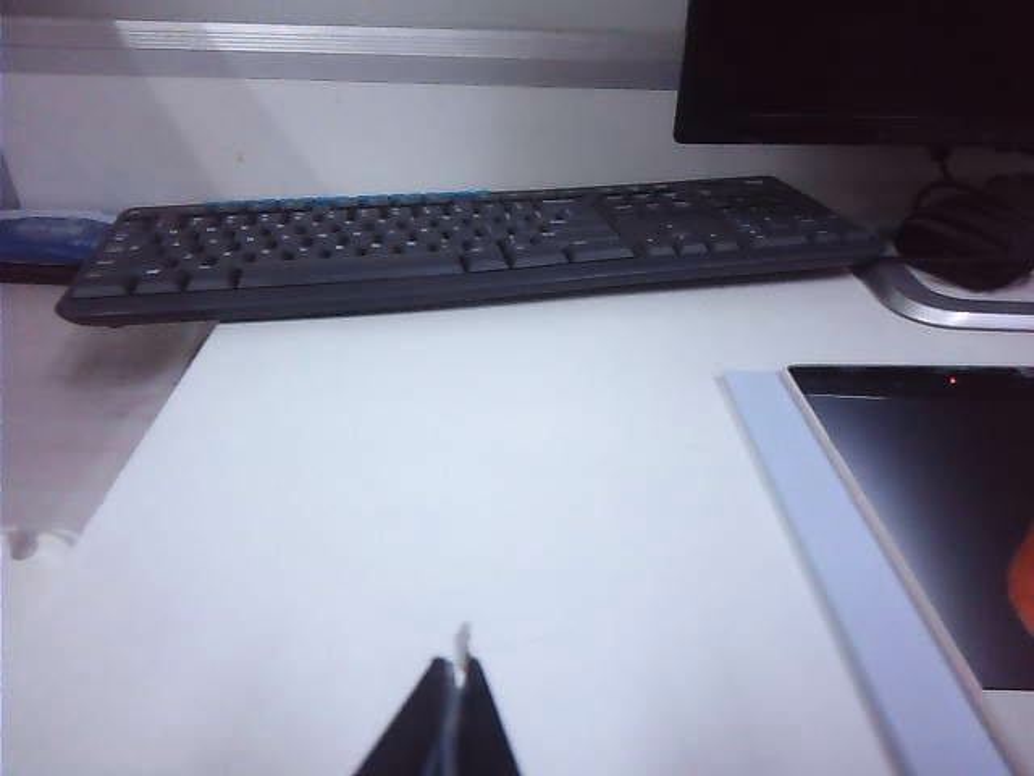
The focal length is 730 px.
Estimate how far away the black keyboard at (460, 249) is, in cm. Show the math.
Real size ≈ 43.0 cm
Edge pixels: (82, 268), (865, 230)
Apparent size = √((865 - 82)² + (268 - 230)²) = 784 px
Distance = focal length · real size / apparent size = 730 · 43.0 / 784 = 40.0 cm
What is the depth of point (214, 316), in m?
0.360
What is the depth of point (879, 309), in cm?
40.3
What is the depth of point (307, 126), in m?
0.547
